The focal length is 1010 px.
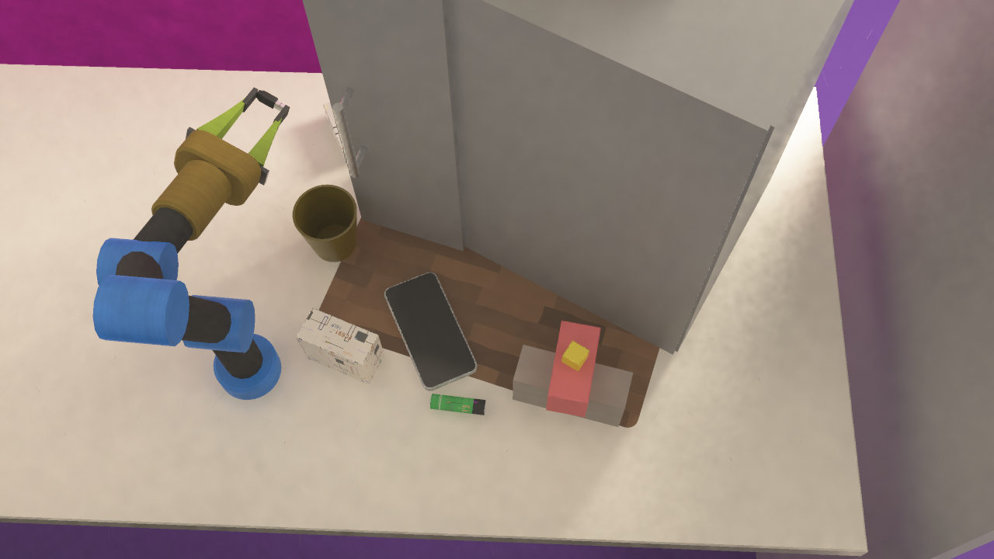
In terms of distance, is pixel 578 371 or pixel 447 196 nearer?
pixel 578 371

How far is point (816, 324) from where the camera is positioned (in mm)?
1259

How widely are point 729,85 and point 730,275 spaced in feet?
1.68

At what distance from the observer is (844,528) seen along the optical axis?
1153mm

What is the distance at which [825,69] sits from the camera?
237.4 cm

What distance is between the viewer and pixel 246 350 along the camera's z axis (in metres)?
1.10

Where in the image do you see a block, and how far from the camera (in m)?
(575, 355), 1.089 m

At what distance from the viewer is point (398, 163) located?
3.778 ft

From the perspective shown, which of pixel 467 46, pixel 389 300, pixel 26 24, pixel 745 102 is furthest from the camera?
pixel 26 24

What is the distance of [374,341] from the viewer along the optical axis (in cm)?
118.0

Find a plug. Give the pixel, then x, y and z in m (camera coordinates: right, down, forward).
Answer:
[269,100], at (-0.273, -0.215, 1.218)

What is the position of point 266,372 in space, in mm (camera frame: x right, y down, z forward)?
(-273, 110, 1201)

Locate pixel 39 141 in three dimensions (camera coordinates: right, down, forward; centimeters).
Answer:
(-62.4, -18.8, 138.1)

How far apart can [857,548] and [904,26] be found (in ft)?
2.06

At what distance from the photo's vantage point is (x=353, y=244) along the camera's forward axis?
4.230ft

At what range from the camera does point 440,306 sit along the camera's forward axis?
1.26 metres

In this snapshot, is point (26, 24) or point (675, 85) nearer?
point (675, 85)

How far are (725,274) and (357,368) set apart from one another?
479 millimetres

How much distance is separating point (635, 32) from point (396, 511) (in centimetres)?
61.9
